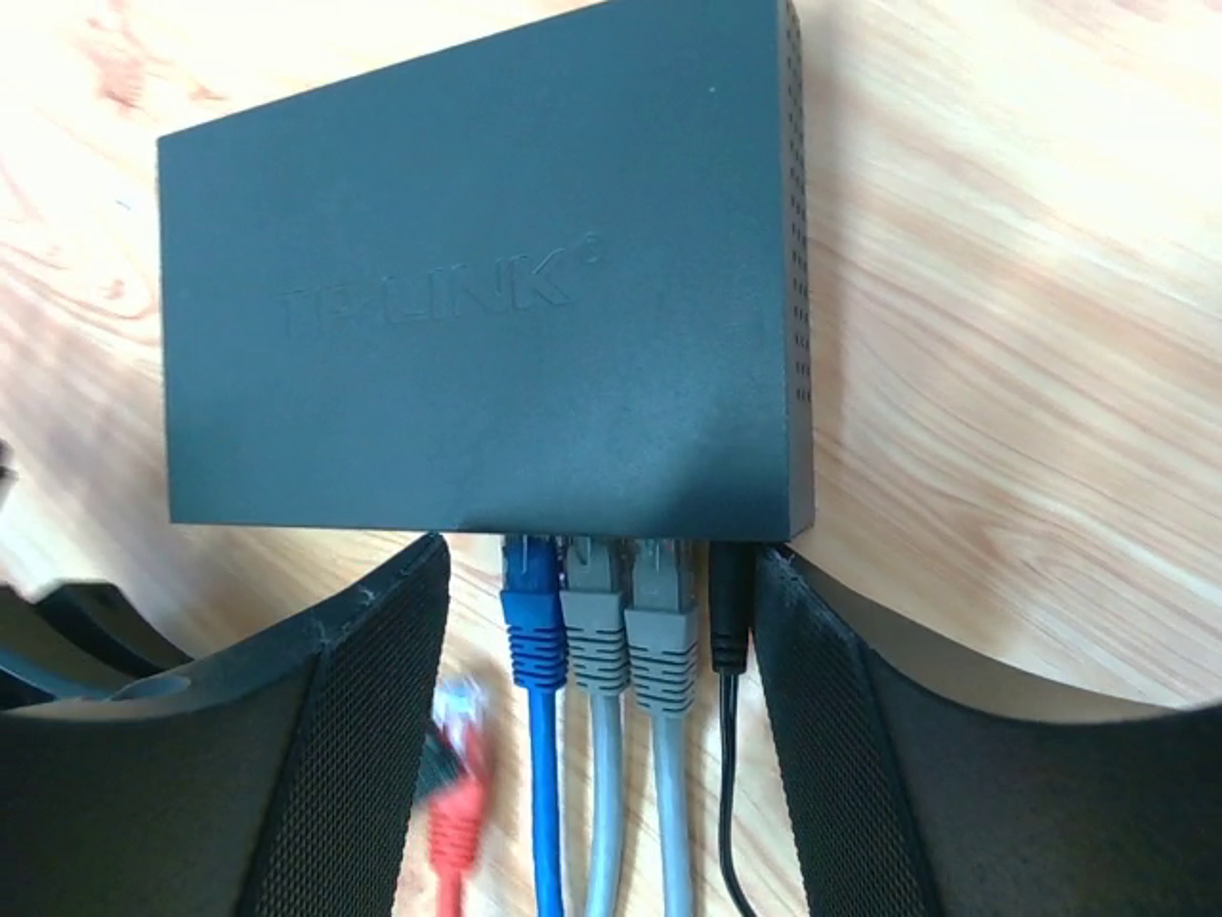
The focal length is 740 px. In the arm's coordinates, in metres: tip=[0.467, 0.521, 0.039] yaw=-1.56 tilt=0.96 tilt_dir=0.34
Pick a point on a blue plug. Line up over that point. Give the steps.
Blue plug: pixel (533, 621)
Where the gripper would land: (597, 556)
Error right in the image ~ -0.014 m
Error up in the image ~ -0.015 m
Image right, in the arm's axes = (cos(yaw), sin(yaw)) = (cos(-1.56), sin(-1.56)) = (0.011, -1.000)
Image up, in the arm's axes = (-sin(yaw), cos(yaw)) = (1.000, 0.011)
Move = error right * image right + error up * image up = -0.014 * (0.011, -1.000) + (-0.015) * (1.000, 0.011) = (-0.015, 0.014) m
Target = tip + move = (0.467, 0.521) + (-0.015, 0.014) = (0.452, 0.535) m
Length of the move = sqrt((-0.015)**2 + 0.014**2) = 0.021 m
Already lined up (within 0.02 m)? 0.021 >= 0.02, so no
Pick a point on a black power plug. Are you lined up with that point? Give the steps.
Black power plug: pixel (730, 612)
Where the gripper would land: (597, 556)
Error right in the image ~ 0.027 m
Error up in the image ~ -0.010 m
Image right, in the arm's axes = (cos(yaw), sin(yaw)) = (cos(-1.56), sin(-1.56)) = (0.011, -1.000)
Image up, in the arm's axes = (-sin(yaw), cos(yaw)) = (1.000, 0.011)
Move = error right * image right + error up * image up = 0.027 * (0.011, -1.000) + (-0.010) * (1.000, 0.011) = (-0.010, -0.027) m
Target = tip + move = (0.467, 0.521) + (-0.010, -0.027) = (0.457, 0.494) m
Length of the move = sqrt((-0.010)**2 + (-0.027)**2) = 0.029 m
Lined up (within 0.02 m)? 0.029 >= 0.02, so no
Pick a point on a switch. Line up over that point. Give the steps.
Switch: pixel (476, 287)
Where the gripper would land: (597, 556)
Error right in the image ~ -0.018 m
Error up in the image ~ 0.052 m
Image right, in the arm's axes = (cos(yaw), sin(yaw)) = (cos(-1.56), sin(-1.56)) = (0.011, -1.000)
Image up, in the arm's axes = (-sin(yaw), cos(yaw)) = (1.000, 0.011)
Move = error right * image right + error up * image up = -0.018 * (0.011, -1.000) + 0.052 * (1.000, 0.011) = (0.052, 0.019) m
Target = tip + move = (0.467, 0.521) + (0.052, 0.019) = (0.519, 0.540) m
Length of the move = sqrt(0.052**2 + 0.019**2) = 0.055 m
Already lined up (within 0.02 m)? 0.055 >= 0.02, so no
